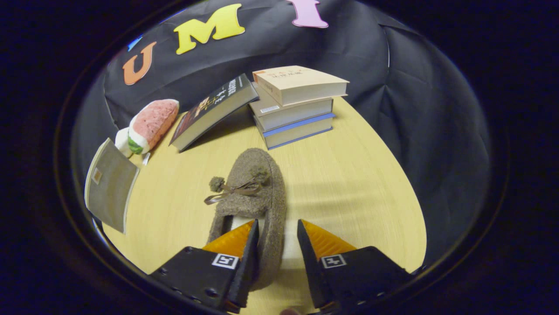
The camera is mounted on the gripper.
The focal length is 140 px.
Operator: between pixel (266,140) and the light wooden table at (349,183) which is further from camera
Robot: pixel (266,140)
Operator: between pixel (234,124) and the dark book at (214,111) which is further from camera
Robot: pixel (234,124)
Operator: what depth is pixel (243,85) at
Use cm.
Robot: 25.1 cm
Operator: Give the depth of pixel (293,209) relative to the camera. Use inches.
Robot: 7.2 in
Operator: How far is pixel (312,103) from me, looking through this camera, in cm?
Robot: 25.2 cm
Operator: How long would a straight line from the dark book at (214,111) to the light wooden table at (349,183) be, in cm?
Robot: 30.8 cm
